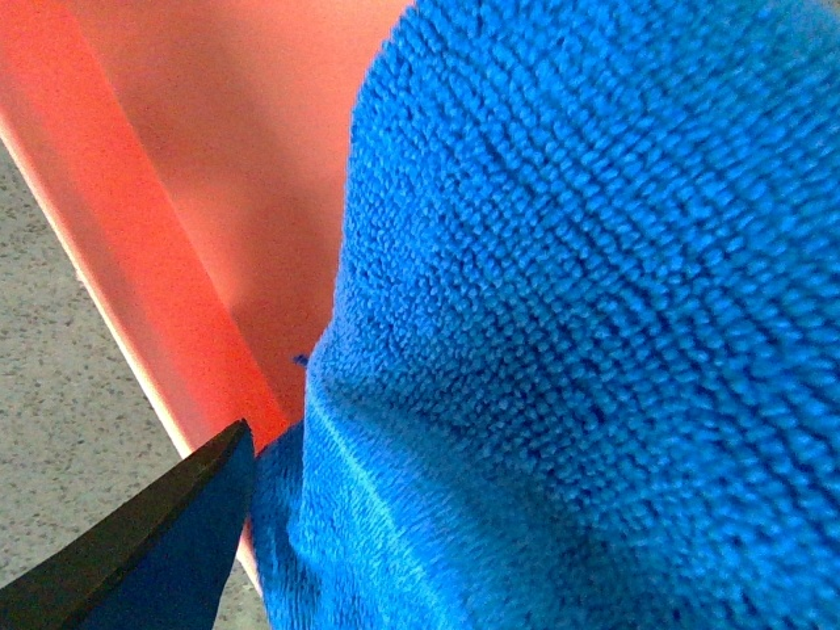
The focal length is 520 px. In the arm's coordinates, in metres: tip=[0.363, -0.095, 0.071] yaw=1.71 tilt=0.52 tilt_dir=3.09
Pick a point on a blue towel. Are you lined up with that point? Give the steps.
Blue towel: at (591, 302)
Where the gripper would land: (461, 438)
Error right in the image ≈ 0.010 m
Error up in the image ≈ 0.025 m
Image right, in the arm's axes = (cos(yaw), sin(yaw)) = (cos(1.71), sin(1.71)) = (-0.139, 0.990)
Image up, in the arm's axes = (-sin(yaw), cos(yaw)) = (-0.990, -0.139)
Move = error right · image right + error up · image up = 0.010 · (-0.139, 0.990) + 0.025 · (-0.990, -0.139) = (-0.026, 0.006) m
New position = tip + move = (0.363, -0.095) + (-0.026, 0.006) = (0.337, -0.089) m
Distance to move = √((-0.026)² + 0.006²) = 0.027 m
Lined up (within 0.02 m)? 0.027 ≥ 0.02, so no
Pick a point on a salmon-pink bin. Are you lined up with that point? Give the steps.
Salmon-pink bin: at (171, 198)
Where the gripper would land: (461, 438)
Error right in the image ≈ -0.109 m
Error up in the image ≈ 0.077 m
Image right, in the arm's axes = (cos(yaw), sin(yaw)) = (cos(1.71), sin(1.71)) = (-0.139, 0.990)
Image up, in the arm's axes = (-sin(yaw), cos(yaw)) = (-0.990, -0.139)
Move = error right · image right + error up · image up = -0.109 · (-0.139, 0.990) + 0.077 · (-0.990, -0.139) = (-0.061, -0.119) m
New position = tip + move = (0.363, -0.095) + (-0.061, -0.119) = (0.302, -0.214) m
Distance to move = √((-0.061)² + (-0.119)²) = 0.134 m
Lined up (within 0.02 m)? 0.134 ≥ 0.02, so no
